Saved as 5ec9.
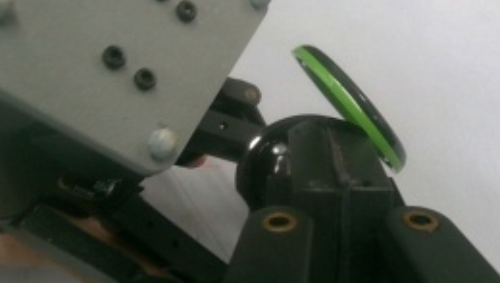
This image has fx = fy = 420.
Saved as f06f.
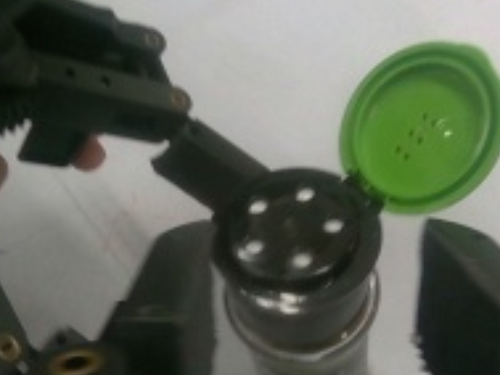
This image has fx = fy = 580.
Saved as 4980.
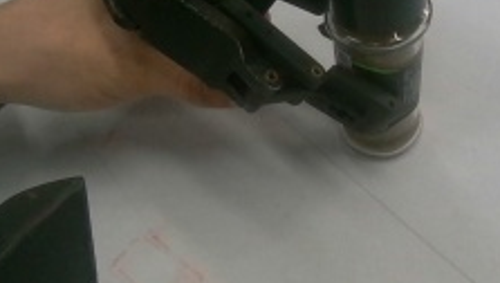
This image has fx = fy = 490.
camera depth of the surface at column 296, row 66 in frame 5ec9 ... 28.3 centimetres
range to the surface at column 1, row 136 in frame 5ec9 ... 9.6 centimetres
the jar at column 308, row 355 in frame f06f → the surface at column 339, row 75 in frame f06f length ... 21.5 centimetres
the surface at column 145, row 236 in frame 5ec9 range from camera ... 10.8 centimetres
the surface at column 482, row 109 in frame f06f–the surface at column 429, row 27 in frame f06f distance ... 23.3 centimetres
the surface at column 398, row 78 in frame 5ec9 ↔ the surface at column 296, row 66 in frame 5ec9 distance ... 6.8 centimetres
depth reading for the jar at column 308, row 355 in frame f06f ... 14.1 centimetres
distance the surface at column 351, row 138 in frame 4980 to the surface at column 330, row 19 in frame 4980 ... 7.2 centimetres
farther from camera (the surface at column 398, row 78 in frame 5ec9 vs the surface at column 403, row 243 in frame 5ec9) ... the surface at column 398, row 78 in frame 5ec9
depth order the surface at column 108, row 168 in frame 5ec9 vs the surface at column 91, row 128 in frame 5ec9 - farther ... the surface at column 108, row 168 in frame 5ec9
